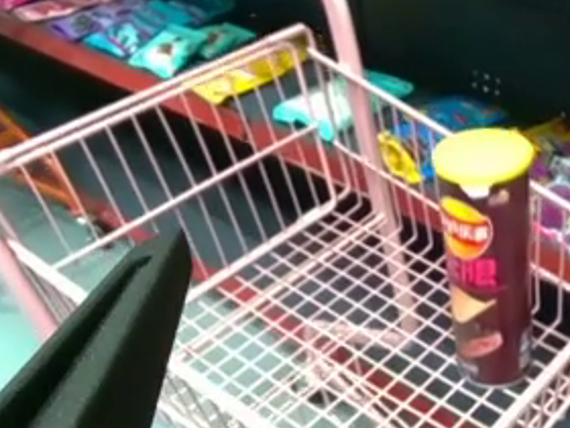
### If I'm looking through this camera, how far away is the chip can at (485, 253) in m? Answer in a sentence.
I'd estimate 0.44 meters.

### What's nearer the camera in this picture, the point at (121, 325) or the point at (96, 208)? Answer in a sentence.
That's the point at (121, 325).

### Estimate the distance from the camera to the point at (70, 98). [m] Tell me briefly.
1.91 meters or so.

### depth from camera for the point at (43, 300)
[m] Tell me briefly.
Close to 0.54 meters.

